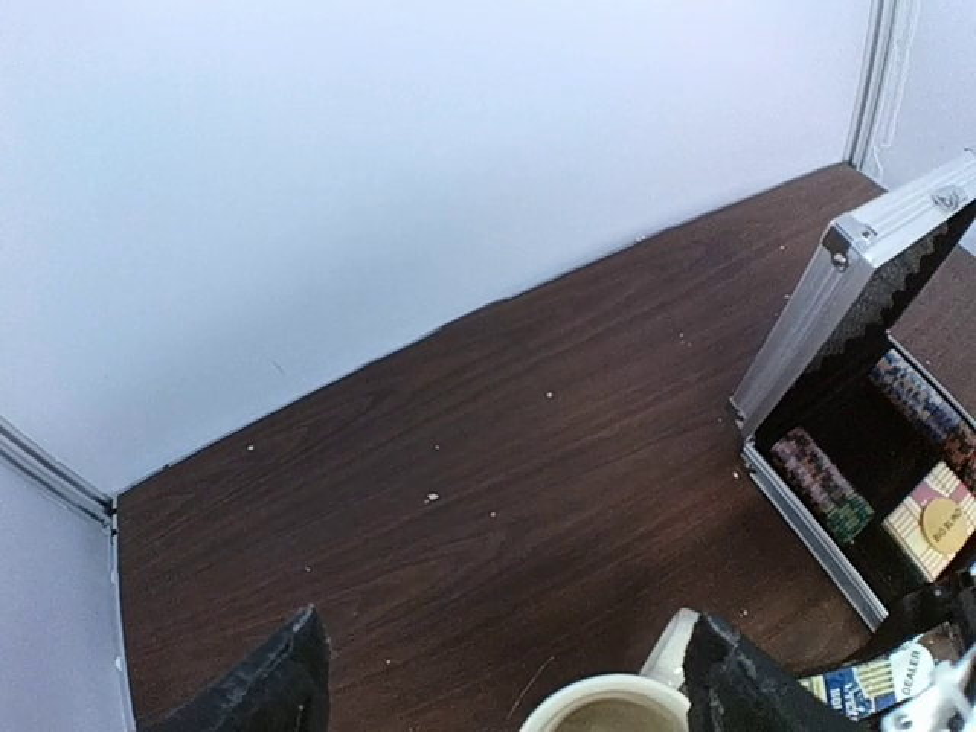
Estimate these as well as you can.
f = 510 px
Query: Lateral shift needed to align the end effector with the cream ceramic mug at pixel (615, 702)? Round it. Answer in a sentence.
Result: It's 5 cm right.
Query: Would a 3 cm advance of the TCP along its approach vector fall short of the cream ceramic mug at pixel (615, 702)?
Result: Yes
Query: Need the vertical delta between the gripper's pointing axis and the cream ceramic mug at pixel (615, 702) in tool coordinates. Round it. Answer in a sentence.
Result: It's 14 cm down.
